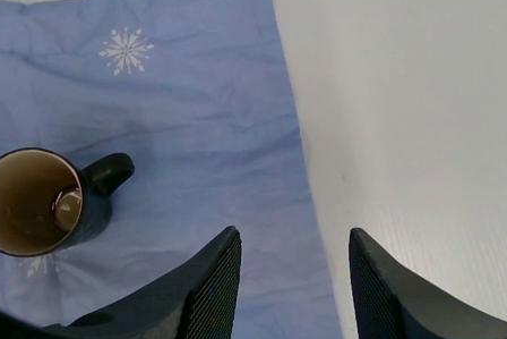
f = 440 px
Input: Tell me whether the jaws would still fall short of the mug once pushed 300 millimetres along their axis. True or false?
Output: false
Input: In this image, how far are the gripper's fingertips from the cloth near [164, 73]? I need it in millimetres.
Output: 265
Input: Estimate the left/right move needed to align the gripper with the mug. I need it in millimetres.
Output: left: 188
